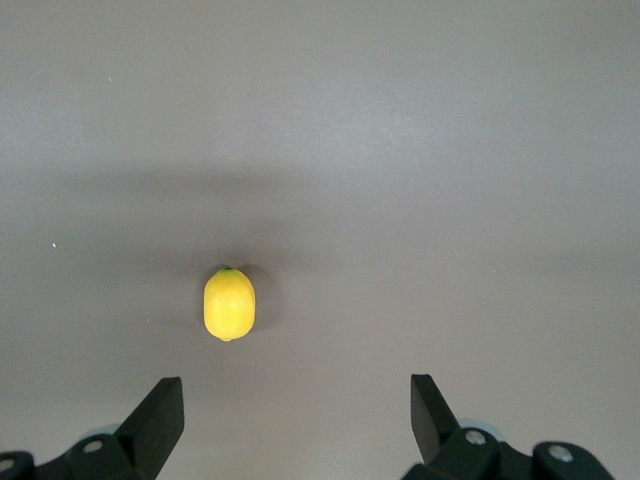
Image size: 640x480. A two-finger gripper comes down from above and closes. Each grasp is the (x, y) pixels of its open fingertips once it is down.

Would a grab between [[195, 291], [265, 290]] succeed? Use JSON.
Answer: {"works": true}

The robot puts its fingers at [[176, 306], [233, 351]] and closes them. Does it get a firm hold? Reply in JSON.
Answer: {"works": false, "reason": "slips"}

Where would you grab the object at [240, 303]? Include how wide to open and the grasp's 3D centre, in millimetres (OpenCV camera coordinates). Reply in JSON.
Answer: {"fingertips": [[199, 304], [263, 303]], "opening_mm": 78, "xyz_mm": [-111, 76, 470]}

